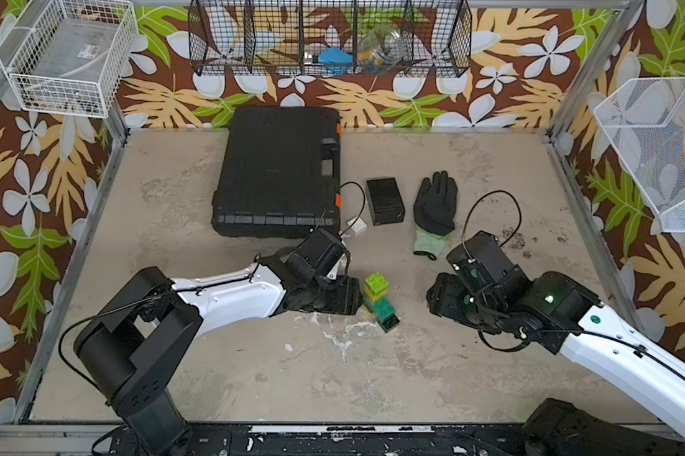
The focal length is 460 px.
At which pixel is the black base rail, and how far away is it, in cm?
(151, 452), 62.2 cm
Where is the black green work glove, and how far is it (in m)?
(435, 207), 1.059 m
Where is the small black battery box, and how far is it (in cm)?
(387, 207), 101.3 cm
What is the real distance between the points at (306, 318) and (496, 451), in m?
0.39
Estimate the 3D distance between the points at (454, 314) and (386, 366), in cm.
23.4
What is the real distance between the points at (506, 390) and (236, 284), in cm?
57.0
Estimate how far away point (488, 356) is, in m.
0.86
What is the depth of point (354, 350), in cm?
87.0
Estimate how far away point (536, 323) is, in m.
0.52
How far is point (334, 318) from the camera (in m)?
0.91
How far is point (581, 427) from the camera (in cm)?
62.3
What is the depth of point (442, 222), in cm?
102.3
